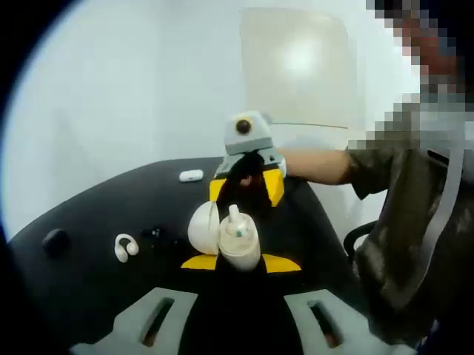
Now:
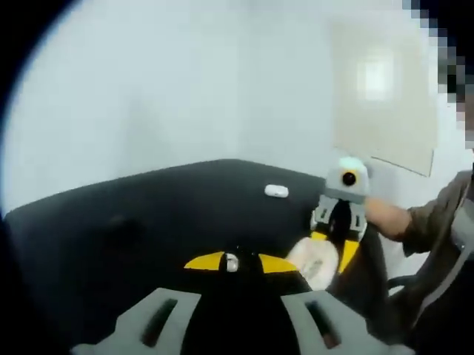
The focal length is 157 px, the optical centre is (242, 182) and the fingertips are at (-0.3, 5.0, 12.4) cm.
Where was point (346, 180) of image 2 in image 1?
[241, 128]
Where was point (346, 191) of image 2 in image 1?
[245, 140]
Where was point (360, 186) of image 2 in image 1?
[258, 130]
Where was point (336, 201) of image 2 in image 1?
[241, 155]
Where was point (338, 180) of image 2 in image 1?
[235, 132]
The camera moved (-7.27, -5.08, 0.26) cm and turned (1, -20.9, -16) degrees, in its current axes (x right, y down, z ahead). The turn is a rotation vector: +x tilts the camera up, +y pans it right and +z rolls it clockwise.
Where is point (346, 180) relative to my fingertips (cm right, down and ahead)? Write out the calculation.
In image 1: (241, 128)
Lens distortion: too large to triangulate
Depth by eye ~ 20.2 cm
Right of the camera ~ 15.9 cm
Down from the camera ~ -0.4 cm
From the fingertips = (right, down, depth) - fingertips = (15.9, -0.4, 20.2) - (-0.3, 5.0, 12.4) = (16.2, -5.4, 7.8) cm
Between the fingers? no
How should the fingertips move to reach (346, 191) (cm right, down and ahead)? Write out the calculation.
In image 1: (245, 140)
Lens distortion: too large to triangulate
Depth by eye ~ 20.8 cm
Right of the camera ~ 16.4 cm
Down from the camera ~ 1.3 cm
From the fingertips = (right, down, depth) - fingertips = (16.4, 1.3, 20.8) - (-0.3, 5.0, 12.4) = (16.7, -3.7, 8.4) cm
Between the fingers? no
